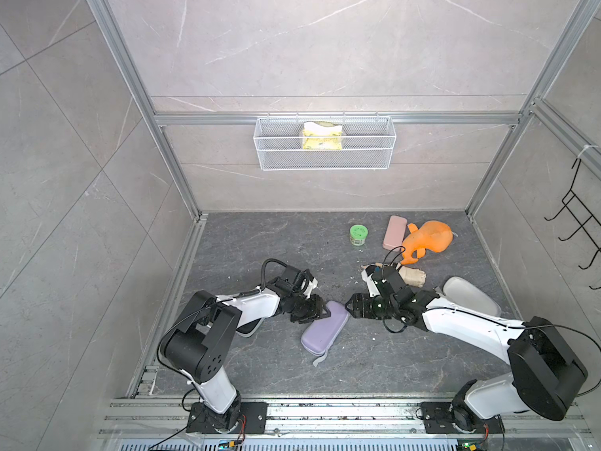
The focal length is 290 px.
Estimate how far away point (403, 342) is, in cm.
88.6
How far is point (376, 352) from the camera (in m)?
0.866
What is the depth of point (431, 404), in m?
0.769
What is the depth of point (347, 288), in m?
1.004
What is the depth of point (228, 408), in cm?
64.1
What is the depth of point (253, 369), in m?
0.835
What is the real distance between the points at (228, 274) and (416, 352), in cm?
68.0
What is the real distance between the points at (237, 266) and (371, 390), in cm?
60.7
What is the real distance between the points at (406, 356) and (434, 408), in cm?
14.4
